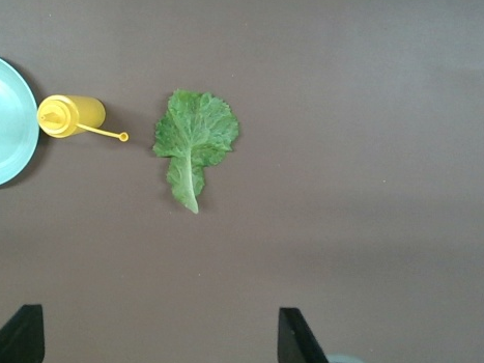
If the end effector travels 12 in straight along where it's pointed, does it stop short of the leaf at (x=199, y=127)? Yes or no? Yes.
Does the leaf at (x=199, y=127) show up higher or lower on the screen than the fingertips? Higher.
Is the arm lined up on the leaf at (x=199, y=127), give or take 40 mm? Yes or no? No.
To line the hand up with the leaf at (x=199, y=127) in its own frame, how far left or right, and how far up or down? Right by 1.0 in / up by 2.9 in.
